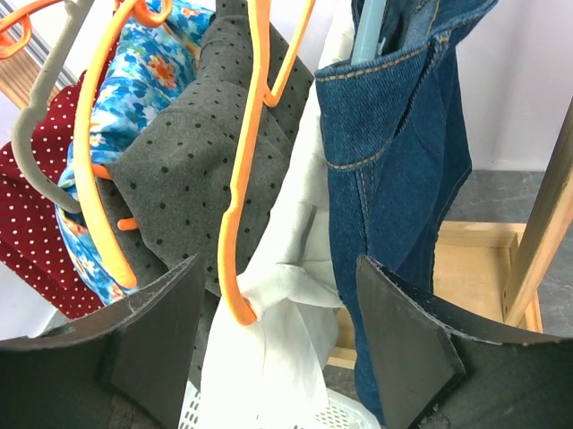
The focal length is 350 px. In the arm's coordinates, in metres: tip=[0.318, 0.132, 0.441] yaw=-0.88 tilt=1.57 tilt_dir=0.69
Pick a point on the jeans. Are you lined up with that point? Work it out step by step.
Jeans: pixel (413, 78)
Going straight down, the gripper lands at: (383, 427)
Offset right in the picture ≈ 0.070 m
Offset up in the picture ≈ 0.059 m
Picture right, in the arm's axes = (cos(yaw), sin(yaw)) = (cos(-0.88), sin(-0.88)) = (0.637, -0.771)
Picture up, in the arm's axes = (-sin(yaw), cos(yaw)) = (0.771, 0.637)
Move = offset right × picture right + offset up × picture up = 0.070 × (0.637, -0.771) + 0.059 × (0.771, 0.637) = (0.090, -0.016) m
Target = tip + move = (0.318, 0.132) + (0.090, -0.016) = (0.408, 0.116) m
Distance to move = √(0.090² + (-0.016)²) = 0.091 m
Lined up (within 0.02 m)? 0.091 ≥ 0.02, so no
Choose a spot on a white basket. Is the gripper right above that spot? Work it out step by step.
White basket: pixel (345, 413)
Going straight down, the gripper lands at: (383, 427)
Offset right in the picture ≈ -0.035 m
Offset up in the picture ≈ 0.005 m
Picture right, in the arm's axes = (cos(yaw), sin(yaw)) = (cos(-0.88), sin(-0.88)) = (0.637, -0.771)
Picture up, in the arm's axes = (-sin(yaw), cos(yaw)) = (0.771, 0.637)
Move = offset right × picture right + offset up × picture up = -0.035 × (0.637, -0.771) + 0.005 × (0.771, 0.637) = (-0.018, 0.030) m
Target = tip + move = (0.318, 0.132) + (-0.018, 0.030) = (0.300, 0.162) m
Distance to move = √((-0.018)² + 0.030²) = 0.035 m
Lined up (within 0.02 m)? 0.035 ≥ 0.02, so no
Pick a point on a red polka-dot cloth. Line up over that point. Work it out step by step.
Red polka-dot cloth: pixel (32, 249)
Going straight down, the gripper lands at: (383, 427)
Offset right in the picture ≈ -0.283 m
Offset up in the picture ≈ 0.117 m
Picture right, in the arm's axes = (cos(yaw), sin(yaw)) = (cos(-0.88), sin(-0.88)) = (0.637, -0.771)
Picture up, in the arm's axes = (-sin(yaw), cos(yaw)) = (0.771, 0.637)
Move = offset right × picture right + offset up × picture up = -0.283 × (0.637, -0.771) + 0.117 × (0.771, 0.637) = (-0.090, 0.293) m
Target = tip + move = (0.318, 0.132) + (-0.090, 0.293) = (0.228, 0.425) m
Distance to move = √((-0.090)² + 0.293²) = 0.307 m
Lined up before the move (within 0.02 m)? 0.307 ≥ 0.02, so no
